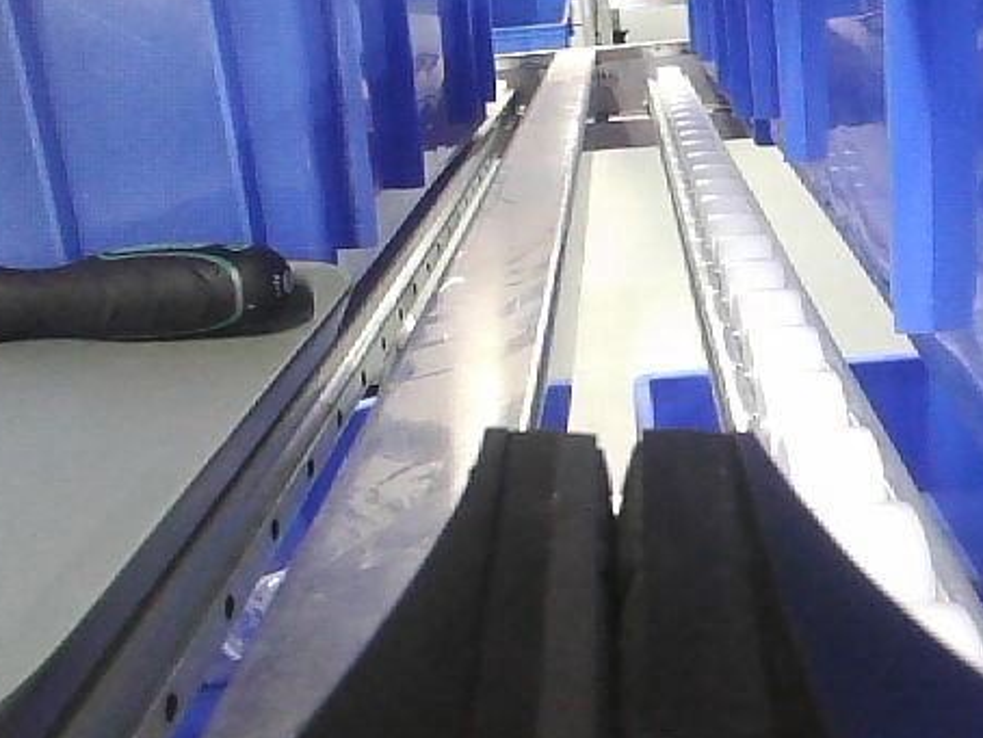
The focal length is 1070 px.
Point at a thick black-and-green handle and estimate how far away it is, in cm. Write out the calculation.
Pixel: (130, 295)
Opposite edges: (130, 251), (134, 341)
Size in pixels = √((134 − 130)² + (341 − 251)²) = 90 px
True size ≈ 3.1 cm
Distance from the camera = focal length × true size ÷ size in pixels = 1070 × 3.1 ÷ 90 = 36.9 cm
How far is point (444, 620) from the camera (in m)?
0.077
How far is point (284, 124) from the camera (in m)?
0.366
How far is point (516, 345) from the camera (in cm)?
36.8
